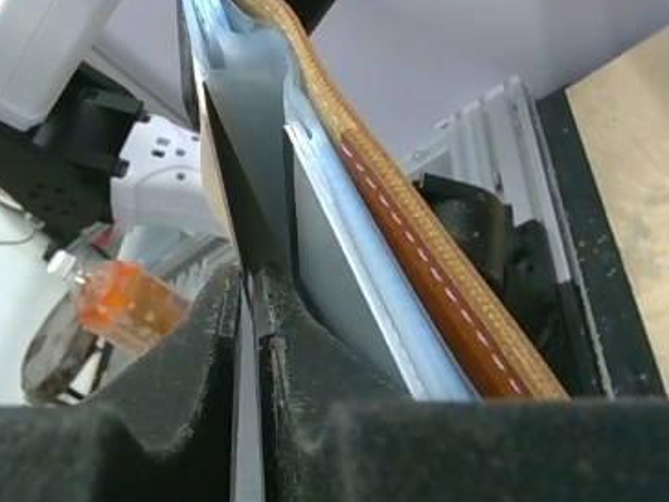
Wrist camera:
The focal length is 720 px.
Query: Gripper needs to go left or right to reach the brown leather at (489, 344)?
Result: right
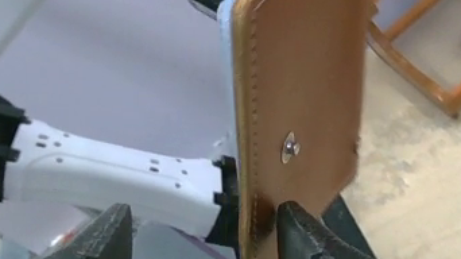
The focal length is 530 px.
Query: Gripper needs to go left or right to reach the brown leather at (298, 27)?
Result: right
